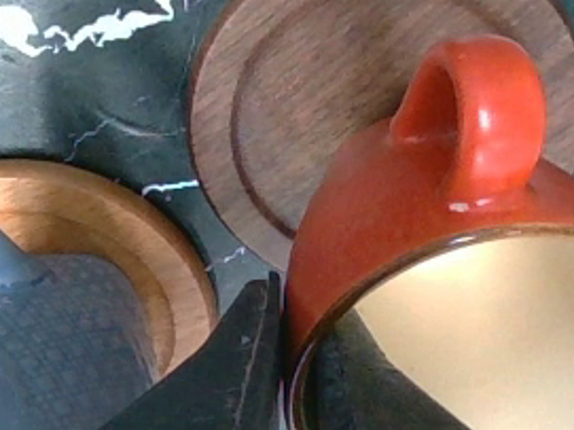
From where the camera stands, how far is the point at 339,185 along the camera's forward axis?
5.44 inches

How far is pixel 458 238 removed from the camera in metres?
0.114

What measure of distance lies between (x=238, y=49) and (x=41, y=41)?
44 millimetres

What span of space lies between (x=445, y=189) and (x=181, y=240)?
9.8 centimetres

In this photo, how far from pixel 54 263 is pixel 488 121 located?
0.118 metres

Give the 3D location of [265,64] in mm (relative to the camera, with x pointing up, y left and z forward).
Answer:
(32, 4, 178)

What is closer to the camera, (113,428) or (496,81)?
(113,428)

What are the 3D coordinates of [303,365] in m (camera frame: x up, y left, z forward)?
(-0.021, -0.003, 0.118)

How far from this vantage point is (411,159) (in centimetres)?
13.0

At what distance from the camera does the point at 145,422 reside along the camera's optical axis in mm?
86

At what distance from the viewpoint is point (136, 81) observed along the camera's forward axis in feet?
0.613

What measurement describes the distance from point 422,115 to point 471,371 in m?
0.049

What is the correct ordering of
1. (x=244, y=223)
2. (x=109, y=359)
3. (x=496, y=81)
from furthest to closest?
(x=244, y=223) > (x=109, y=359) > (x=496, y=81)

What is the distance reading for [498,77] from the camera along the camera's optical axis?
0.356 feet

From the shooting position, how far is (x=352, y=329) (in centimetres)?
11.8

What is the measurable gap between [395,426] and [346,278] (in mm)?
37

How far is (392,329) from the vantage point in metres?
0.146

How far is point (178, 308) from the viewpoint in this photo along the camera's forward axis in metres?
0.211

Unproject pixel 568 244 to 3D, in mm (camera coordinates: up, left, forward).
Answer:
(-5, -45, 132)

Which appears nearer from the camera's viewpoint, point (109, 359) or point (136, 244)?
point (109, 359)

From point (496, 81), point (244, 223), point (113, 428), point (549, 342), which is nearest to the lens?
point (113, 428)
